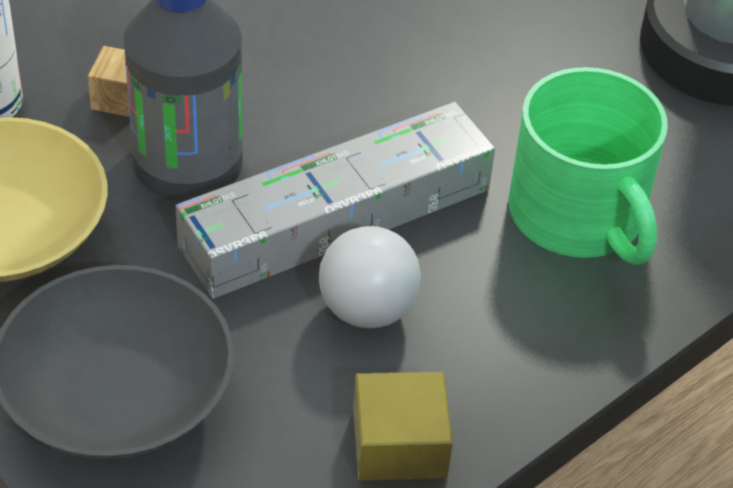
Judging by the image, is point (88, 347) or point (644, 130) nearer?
point (88, 347)

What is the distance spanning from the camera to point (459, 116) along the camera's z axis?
1015 millimetres

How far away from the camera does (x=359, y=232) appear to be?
926mm

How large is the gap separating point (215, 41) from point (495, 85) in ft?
0.744

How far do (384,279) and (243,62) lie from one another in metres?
0.244

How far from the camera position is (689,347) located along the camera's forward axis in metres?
0.954

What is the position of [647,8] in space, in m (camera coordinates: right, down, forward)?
(0.183, -0.154, 1.099)

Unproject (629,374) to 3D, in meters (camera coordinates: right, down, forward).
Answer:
(0.146, 0.072, 0.938)

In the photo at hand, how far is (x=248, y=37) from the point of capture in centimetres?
110.8

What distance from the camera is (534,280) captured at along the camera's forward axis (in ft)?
3.216

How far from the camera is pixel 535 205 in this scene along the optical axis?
98.0 cm

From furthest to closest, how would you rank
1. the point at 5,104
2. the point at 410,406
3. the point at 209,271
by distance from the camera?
the point at 5,104 > the point at 209,271 > the point at 410,406

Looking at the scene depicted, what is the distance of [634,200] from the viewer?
93.7 cm

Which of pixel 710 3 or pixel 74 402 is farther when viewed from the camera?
pixel 710 3

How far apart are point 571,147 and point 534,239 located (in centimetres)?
7.4

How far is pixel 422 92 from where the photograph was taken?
1.081 metres

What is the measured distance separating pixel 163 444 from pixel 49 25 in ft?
1.207

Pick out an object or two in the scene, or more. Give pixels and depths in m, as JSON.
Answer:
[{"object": "box", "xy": [332, 197], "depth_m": 0.965}, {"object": "bowl", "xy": [114, 361], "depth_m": 0.921}]
